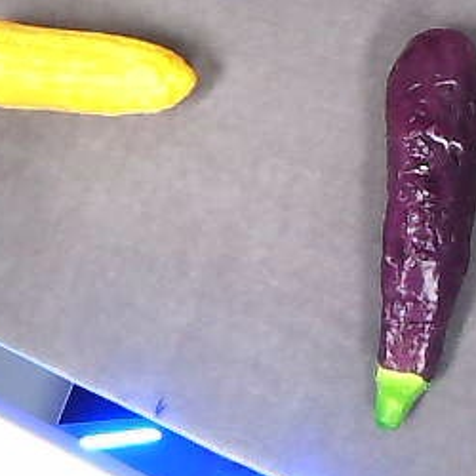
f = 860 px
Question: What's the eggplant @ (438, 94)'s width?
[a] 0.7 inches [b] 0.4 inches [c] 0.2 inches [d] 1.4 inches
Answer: d

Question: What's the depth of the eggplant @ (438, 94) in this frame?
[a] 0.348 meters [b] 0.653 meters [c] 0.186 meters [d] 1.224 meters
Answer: a

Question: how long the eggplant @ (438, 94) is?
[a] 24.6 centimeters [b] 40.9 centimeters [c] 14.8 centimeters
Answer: c

